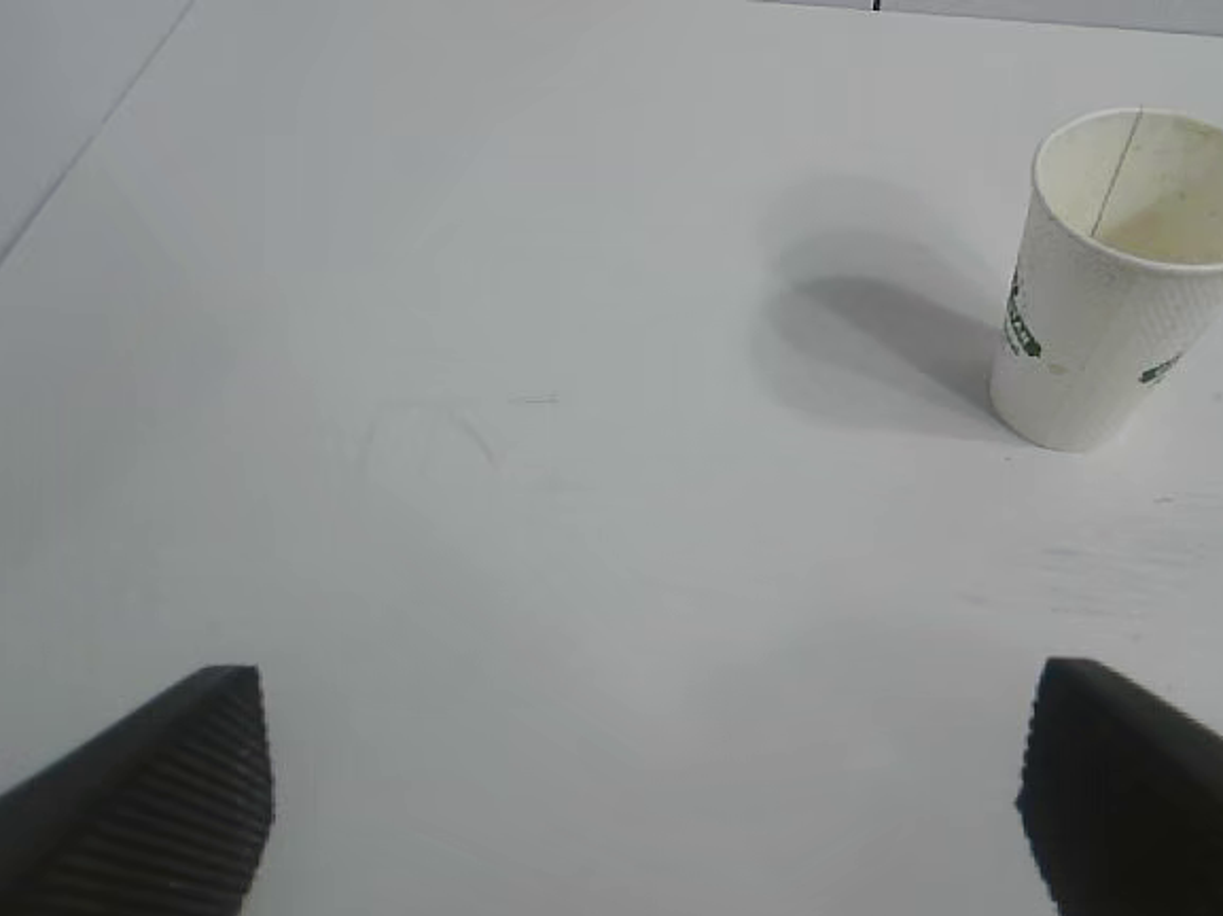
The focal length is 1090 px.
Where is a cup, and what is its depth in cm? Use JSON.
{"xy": [1130, 287], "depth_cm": 36.7}
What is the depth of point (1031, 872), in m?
0.357
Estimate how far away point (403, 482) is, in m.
0.451
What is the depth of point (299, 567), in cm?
42.7
